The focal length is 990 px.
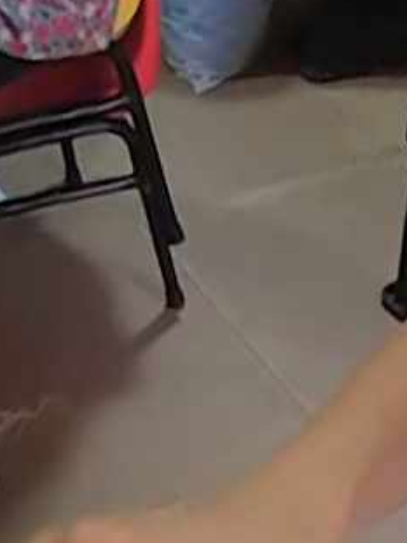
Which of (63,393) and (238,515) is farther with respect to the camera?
(63,393)

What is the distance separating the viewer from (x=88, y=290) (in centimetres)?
124.5

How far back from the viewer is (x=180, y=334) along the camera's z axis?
4.387ft

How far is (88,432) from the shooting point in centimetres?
121.7

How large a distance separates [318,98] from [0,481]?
1.049 m

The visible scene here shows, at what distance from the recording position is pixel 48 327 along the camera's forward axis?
120.4cm

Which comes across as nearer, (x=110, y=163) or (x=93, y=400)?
(x=93, y=400)

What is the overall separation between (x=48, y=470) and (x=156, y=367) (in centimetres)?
21.3

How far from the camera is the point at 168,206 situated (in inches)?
50.70

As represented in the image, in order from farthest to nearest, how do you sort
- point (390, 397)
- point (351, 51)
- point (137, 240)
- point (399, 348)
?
point (351, 51) → point (137, 240) → point (399, 348) → point (390, 397)

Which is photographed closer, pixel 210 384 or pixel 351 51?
pixel 210 384

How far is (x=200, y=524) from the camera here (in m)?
0.268

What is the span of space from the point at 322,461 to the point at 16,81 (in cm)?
79.0

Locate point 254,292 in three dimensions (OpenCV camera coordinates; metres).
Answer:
(0.075, 0.031, 1.461)

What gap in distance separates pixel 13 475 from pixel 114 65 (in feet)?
1.562

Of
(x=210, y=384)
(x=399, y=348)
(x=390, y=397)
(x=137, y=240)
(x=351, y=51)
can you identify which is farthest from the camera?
(x=351, y=51)

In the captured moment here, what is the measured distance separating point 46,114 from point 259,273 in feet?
1.644

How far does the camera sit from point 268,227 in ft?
5.126

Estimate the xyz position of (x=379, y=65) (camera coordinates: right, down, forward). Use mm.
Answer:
(346, -405, 1911)

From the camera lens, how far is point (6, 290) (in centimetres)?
116.5

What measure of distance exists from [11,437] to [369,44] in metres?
1.085

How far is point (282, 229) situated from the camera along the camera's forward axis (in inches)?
61.99

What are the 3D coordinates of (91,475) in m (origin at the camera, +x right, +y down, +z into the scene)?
(-0.132, 0.242, 1.200)
